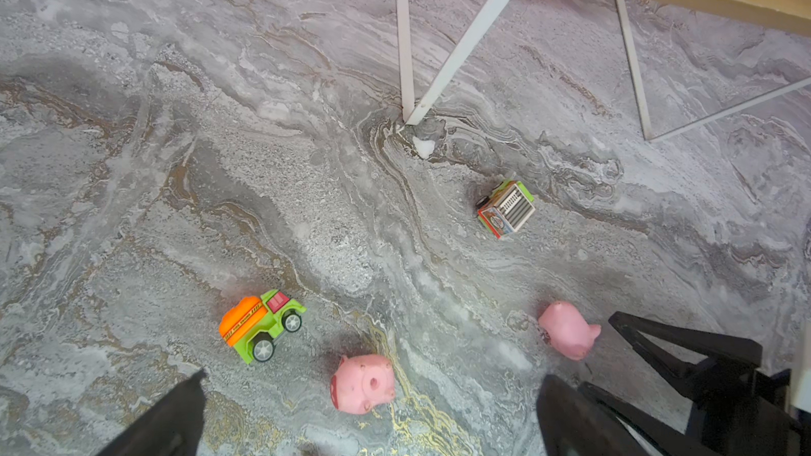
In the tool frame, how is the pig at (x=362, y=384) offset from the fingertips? left by 0.5 cm, down by 11.1 cm and forward by 8.4 cm
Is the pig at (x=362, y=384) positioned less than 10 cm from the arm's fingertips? no
